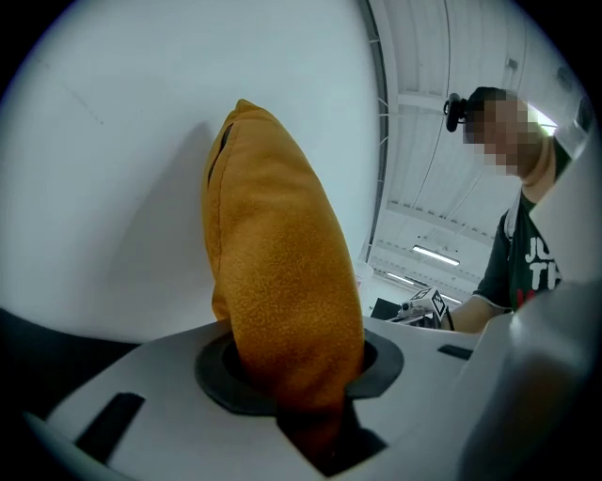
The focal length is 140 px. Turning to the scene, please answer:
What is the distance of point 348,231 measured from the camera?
1.076 m

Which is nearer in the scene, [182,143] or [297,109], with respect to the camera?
[182,143]

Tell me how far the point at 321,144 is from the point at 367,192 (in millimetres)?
1101

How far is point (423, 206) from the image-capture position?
1.770 meters

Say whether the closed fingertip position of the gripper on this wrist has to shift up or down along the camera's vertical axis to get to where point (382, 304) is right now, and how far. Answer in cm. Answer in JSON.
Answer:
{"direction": "down", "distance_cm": 42.8}

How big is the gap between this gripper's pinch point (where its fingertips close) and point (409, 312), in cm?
32.5

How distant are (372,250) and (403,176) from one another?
8.113ft

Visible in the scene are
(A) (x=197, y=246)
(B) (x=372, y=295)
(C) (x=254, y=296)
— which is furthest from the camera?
(B) (x=372, y=295)

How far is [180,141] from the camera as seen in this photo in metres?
0.130

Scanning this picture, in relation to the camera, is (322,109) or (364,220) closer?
(322,109)

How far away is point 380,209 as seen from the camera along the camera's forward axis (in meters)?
2.132

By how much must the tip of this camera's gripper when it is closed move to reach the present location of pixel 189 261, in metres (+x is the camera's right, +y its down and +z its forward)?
(-0.181, -0.020, 0.084)

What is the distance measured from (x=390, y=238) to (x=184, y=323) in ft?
11.706

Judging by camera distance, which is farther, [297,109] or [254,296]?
[297,109]

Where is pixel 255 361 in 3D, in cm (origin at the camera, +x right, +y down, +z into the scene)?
(-2.5, 7.0, 6.6)

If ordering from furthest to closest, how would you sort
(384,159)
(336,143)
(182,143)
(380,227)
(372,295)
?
(372,295), (380,227), (384,159), (336,143), (182,143)

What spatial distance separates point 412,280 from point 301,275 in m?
5.526

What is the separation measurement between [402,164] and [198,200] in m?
2.154

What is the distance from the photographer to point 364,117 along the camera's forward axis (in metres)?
0.695

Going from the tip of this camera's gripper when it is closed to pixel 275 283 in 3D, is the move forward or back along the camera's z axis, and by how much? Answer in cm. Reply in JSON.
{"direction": "back", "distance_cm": 3.2}

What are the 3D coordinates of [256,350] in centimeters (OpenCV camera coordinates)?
(-2.4, 6.3, 6.7)

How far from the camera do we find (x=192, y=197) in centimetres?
17.3

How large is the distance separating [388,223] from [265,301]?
9.953 ft

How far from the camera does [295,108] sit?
10.68 inches

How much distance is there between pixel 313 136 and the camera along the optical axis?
36.6 cm

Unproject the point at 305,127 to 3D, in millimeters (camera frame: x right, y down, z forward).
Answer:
(19, -308, 324)

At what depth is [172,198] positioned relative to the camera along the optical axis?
15.0 centimetres
